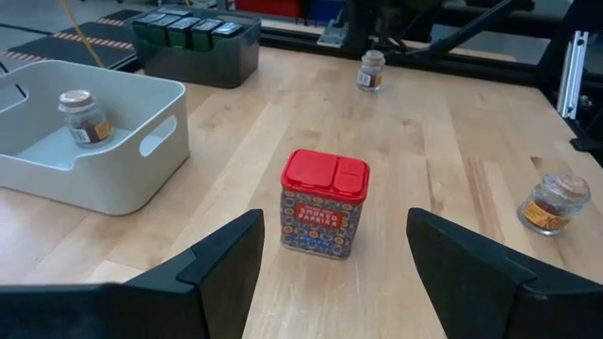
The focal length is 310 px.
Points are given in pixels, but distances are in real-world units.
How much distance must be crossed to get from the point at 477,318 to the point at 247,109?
42.4 cm

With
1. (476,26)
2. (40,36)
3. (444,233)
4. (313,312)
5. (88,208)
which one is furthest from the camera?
(40,36)

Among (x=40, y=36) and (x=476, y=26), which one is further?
(x=40, y=36)

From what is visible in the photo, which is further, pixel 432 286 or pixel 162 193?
pixel 162 193

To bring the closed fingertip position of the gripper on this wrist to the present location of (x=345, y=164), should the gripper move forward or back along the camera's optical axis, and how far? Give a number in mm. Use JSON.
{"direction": "forward", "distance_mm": 133}

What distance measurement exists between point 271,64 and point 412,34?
19.58 inches

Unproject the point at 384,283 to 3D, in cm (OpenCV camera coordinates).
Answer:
(6.8, 9.3, 25.5)

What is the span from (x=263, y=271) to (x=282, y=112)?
262mm

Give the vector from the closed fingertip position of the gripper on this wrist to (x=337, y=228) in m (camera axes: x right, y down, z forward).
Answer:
(0.017, 0.026, 0.136)

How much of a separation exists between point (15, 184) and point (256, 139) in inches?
9.75

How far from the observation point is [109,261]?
0.26 meters

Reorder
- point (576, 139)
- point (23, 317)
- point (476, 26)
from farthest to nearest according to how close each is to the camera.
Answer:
point (476, 26), point (576, 139), point (23, 317)

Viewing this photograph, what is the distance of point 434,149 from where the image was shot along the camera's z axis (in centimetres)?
40.8

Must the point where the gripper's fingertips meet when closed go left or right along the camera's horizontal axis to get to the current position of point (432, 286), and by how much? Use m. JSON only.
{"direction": "right", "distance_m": 0.027}

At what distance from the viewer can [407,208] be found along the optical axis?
323mm

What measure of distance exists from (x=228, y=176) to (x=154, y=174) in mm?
75

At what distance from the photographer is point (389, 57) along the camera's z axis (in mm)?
615

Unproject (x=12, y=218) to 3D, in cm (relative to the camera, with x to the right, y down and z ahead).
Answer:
(-27.1, 4.3, 28.1)

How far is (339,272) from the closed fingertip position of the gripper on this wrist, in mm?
166

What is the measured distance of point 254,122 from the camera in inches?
16.90

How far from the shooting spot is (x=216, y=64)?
473 millimetres

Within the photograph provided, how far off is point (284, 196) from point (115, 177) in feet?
0.48

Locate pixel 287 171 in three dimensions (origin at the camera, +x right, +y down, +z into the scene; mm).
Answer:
(-12, 0, 233)

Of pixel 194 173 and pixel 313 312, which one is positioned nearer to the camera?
pixel 313 312

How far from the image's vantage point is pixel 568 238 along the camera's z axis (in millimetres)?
303

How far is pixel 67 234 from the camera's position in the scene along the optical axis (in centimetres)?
27.1

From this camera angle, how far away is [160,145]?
29.7 centimetres
